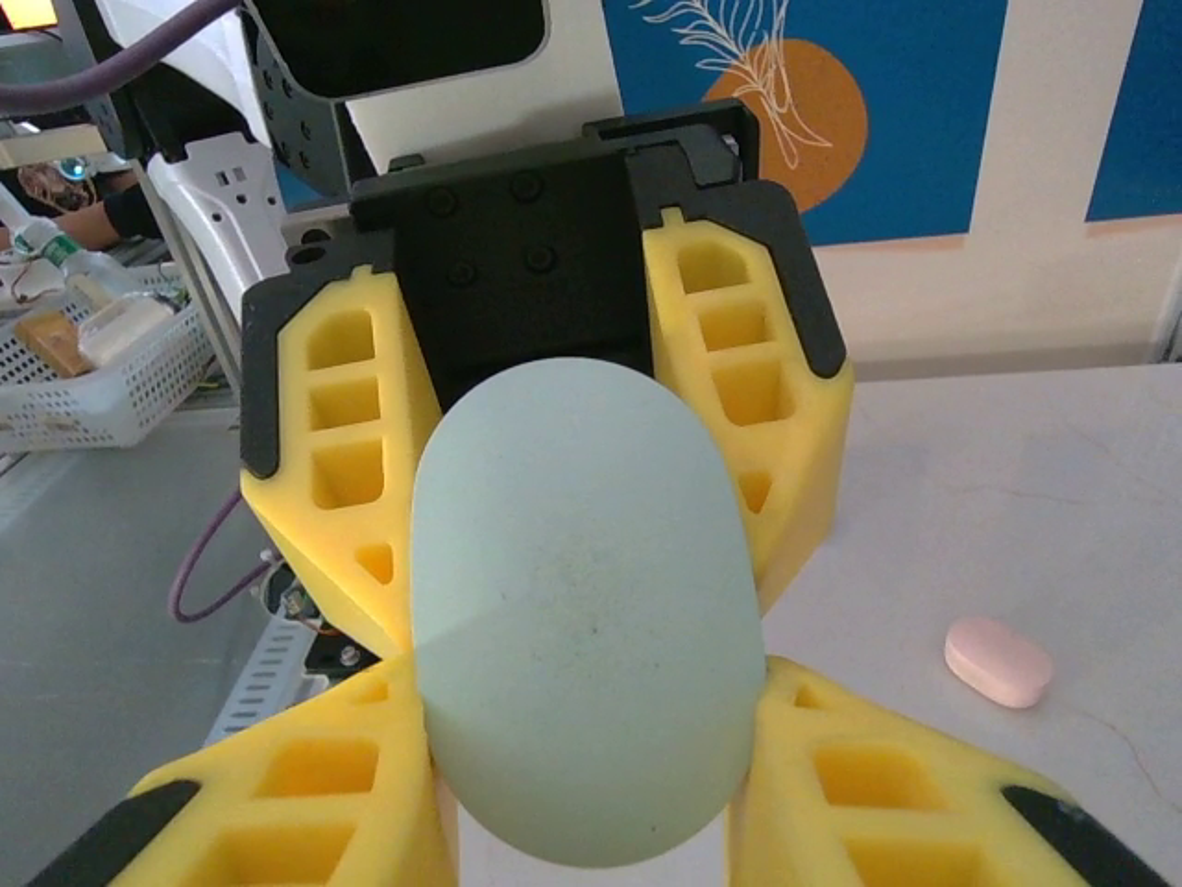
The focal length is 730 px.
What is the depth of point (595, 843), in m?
0.074
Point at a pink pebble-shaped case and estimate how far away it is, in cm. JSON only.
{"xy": [1000, 662], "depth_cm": 42.5}
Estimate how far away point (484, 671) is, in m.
0.077
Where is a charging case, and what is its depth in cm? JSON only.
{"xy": [582, 608], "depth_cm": 7.8}
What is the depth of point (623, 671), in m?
0.076
